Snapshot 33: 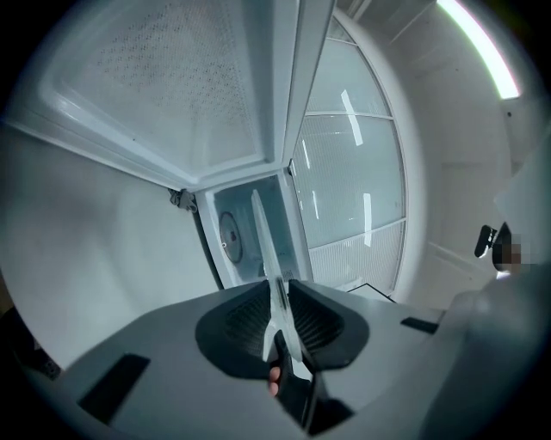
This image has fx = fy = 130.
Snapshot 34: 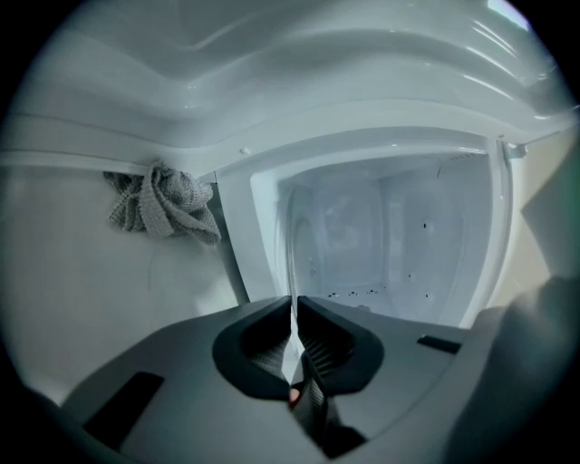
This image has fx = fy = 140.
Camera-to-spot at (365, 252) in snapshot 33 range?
1158 millimetres
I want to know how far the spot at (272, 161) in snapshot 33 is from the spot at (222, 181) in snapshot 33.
113 millimetres
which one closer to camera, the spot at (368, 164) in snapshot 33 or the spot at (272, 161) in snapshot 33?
The spot at (272, 161) in snapshot 33
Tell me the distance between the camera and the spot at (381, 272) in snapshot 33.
1239 millimetres
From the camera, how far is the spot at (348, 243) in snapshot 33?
1119 millimetres
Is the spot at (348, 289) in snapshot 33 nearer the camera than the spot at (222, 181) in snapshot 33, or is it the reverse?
The spot at (222, 181) in snapshot 33
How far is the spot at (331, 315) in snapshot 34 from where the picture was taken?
71 millimetres
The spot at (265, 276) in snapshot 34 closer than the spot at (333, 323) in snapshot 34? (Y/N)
N
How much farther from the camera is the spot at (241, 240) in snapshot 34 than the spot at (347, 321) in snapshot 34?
27 millimetres
